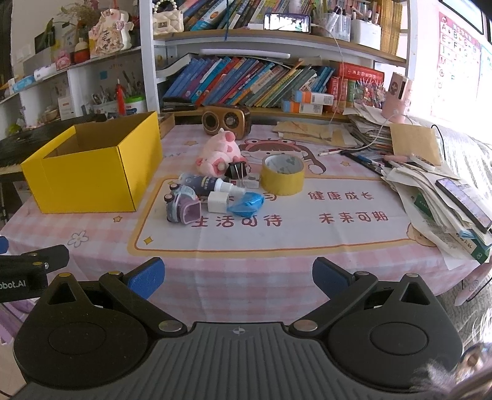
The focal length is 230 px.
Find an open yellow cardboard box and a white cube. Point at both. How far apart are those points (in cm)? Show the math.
Open yellow cardboard box: at (89, 172), depth ~ 29.9 cm
White cube: at (217, 202), depth ~ 33.8 cm
Offset in the image plane ~ 20.3 cm
Depth offset = 33.8 - 29.9 = 3.9 cm
Total distance = sqrt(offset in the image plane**2 + depth offset**2) = sqrt(20.3**2 + 3.9**2) = 20.7 cm
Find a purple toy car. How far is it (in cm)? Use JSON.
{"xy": [181, 208], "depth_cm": 30.9}
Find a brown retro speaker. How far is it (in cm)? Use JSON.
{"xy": [226, 120], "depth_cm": 57.7}
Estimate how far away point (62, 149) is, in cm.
39.9
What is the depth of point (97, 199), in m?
0.329
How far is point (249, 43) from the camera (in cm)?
70.0
